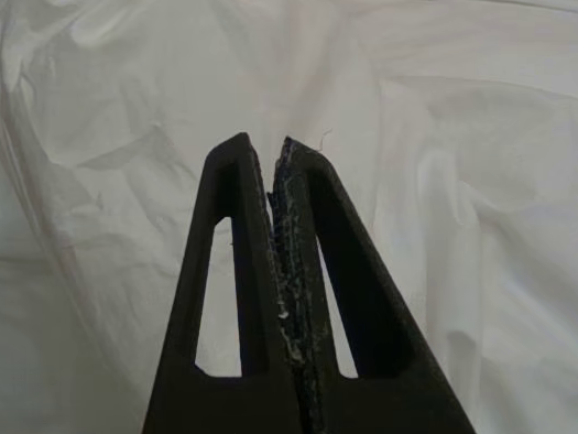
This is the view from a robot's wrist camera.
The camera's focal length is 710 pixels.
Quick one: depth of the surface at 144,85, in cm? 27.5
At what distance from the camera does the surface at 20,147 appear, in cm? 28.4
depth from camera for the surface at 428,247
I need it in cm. 31.3
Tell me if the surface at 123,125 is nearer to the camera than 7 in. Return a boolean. False
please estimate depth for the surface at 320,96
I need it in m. 0.319
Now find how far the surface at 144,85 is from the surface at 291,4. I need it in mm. 90
